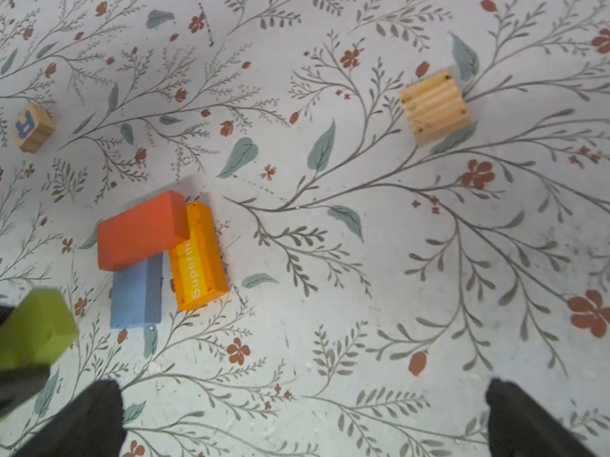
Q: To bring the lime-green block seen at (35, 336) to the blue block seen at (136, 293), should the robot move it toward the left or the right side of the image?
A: Right
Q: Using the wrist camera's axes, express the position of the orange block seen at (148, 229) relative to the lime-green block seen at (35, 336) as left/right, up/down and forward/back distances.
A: Right: 33 mm, up: 41 mm, forward: 56 mm
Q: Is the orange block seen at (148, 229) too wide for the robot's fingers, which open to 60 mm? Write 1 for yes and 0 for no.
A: 0
